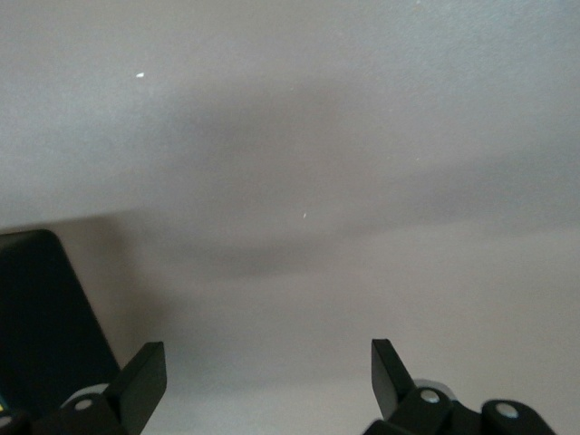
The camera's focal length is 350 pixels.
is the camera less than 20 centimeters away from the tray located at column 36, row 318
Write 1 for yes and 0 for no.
0
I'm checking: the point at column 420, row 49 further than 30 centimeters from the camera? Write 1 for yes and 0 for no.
0
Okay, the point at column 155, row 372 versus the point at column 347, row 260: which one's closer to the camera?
point at column 155, row 372
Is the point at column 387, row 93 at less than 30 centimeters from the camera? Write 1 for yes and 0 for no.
1
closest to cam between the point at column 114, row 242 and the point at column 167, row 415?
point at column 114, row 242
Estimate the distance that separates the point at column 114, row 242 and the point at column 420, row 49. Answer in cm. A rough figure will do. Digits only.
27
